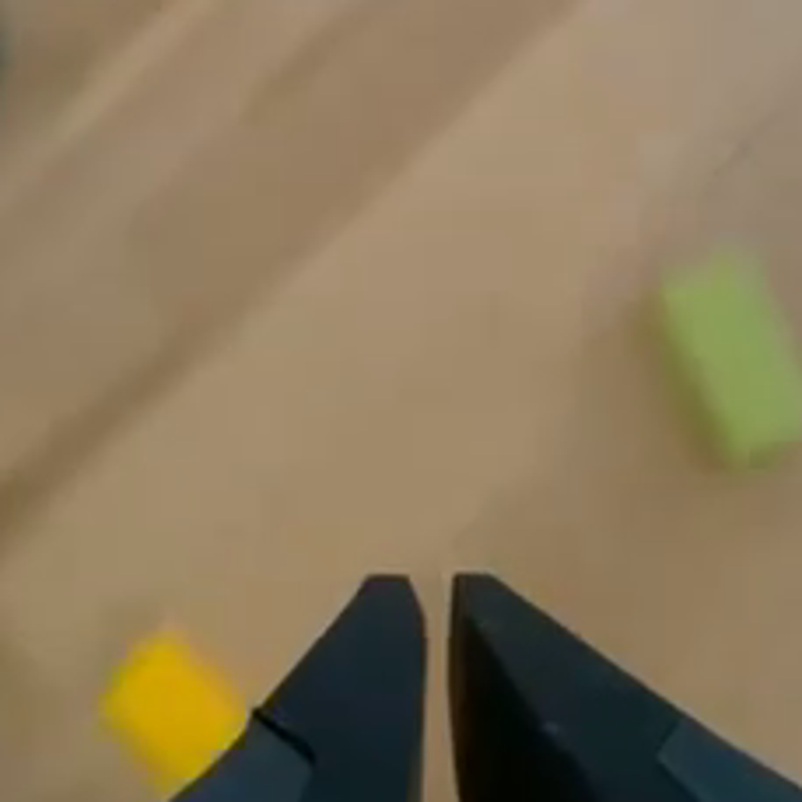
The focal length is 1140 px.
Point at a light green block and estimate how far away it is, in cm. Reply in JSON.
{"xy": [740, 362], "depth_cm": 35.4}
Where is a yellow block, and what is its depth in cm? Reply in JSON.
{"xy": [173, 709], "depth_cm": 34.0}
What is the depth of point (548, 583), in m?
0.36
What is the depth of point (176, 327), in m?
0.36
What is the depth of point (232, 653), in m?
0.35
